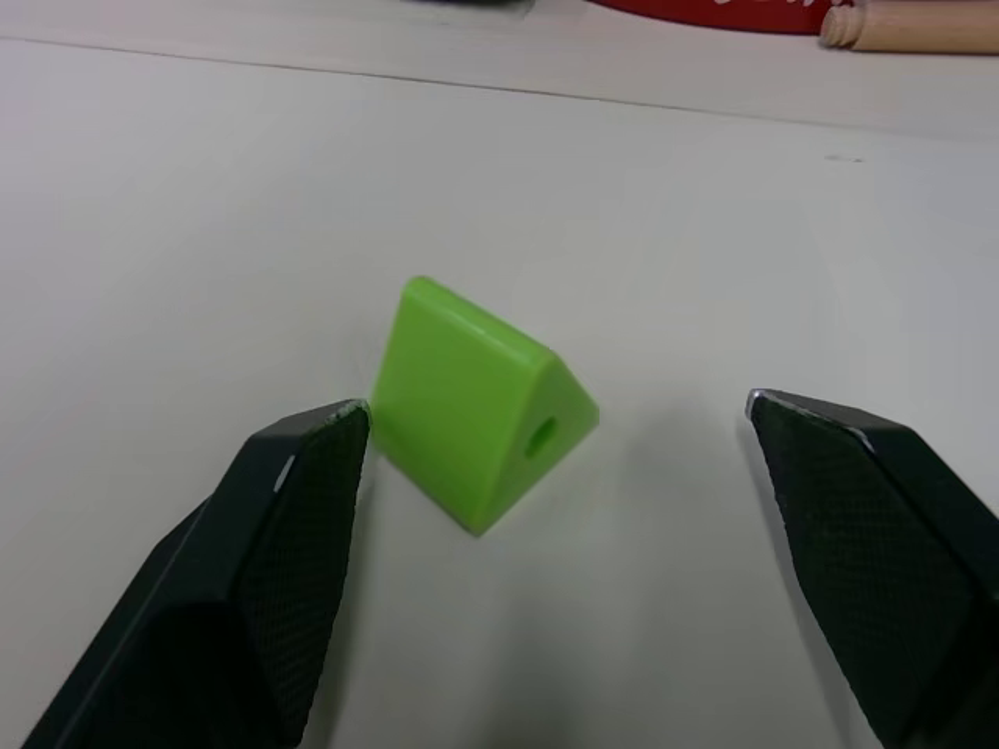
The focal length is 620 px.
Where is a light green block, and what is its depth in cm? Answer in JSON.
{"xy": [470, 398], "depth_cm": 9.8}
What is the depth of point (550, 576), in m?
0.107
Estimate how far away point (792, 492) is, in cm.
8.9
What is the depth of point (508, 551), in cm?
11.0
